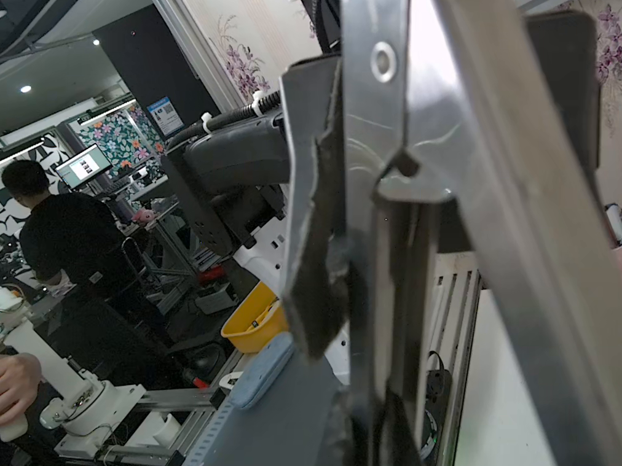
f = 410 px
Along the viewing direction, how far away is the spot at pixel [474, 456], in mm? approximately 501 millimeters
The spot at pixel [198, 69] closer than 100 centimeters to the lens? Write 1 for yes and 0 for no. 1
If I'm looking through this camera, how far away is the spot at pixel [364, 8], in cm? approximately 6.8 centimeters
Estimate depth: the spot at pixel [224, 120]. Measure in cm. approximately 38.2 centimeters
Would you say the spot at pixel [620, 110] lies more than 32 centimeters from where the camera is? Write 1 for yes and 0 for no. 1
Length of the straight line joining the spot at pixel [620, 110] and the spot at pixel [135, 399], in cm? approximately 112.7 centimeters
